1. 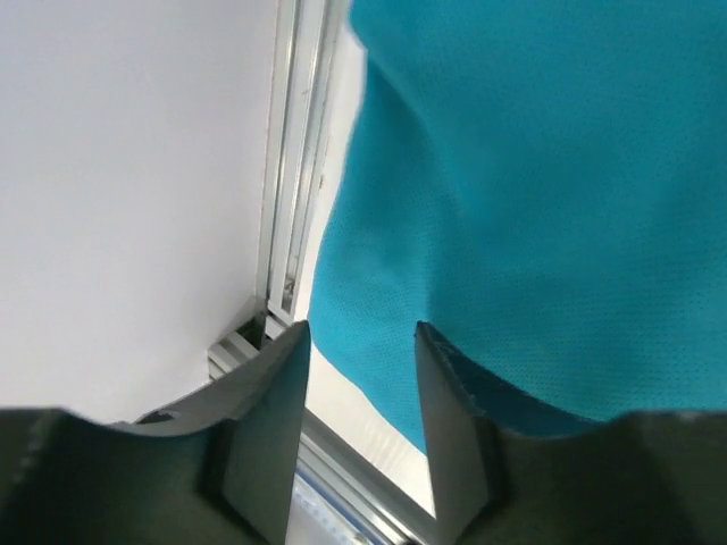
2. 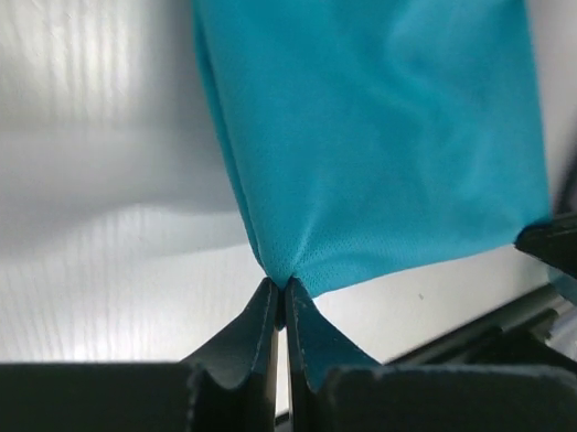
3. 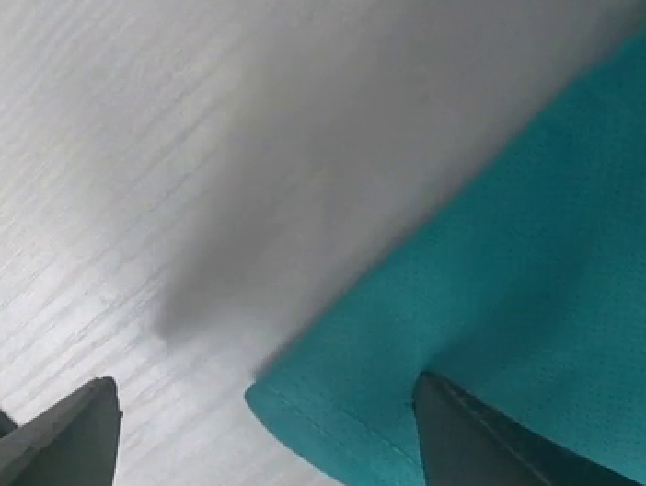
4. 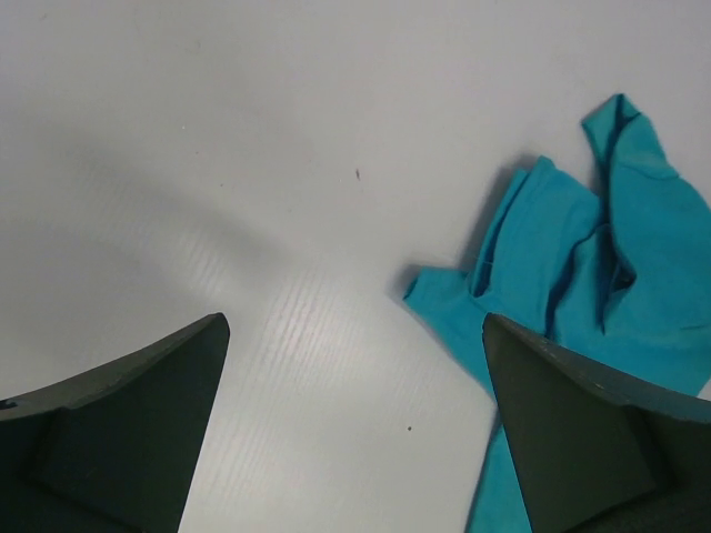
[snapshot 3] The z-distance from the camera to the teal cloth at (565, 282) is 13 centimeters.
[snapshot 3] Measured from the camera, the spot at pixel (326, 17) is 13 centimeters away.
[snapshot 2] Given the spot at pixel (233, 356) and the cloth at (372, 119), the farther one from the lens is the cloth at (372, 119).
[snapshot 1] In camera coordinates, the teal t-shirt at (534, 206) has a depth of 12 centimeters.
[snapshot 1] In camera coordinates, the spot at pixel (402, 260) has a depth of 16 centimeters.
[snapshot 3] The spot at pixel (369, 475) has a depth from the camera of 16 centimeters.
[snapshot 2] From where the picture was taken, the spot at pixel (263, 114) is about 17 centimeters away.
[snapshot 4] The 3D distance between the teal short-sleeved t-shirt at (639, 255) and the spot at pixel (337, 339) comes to 27 centimeters.
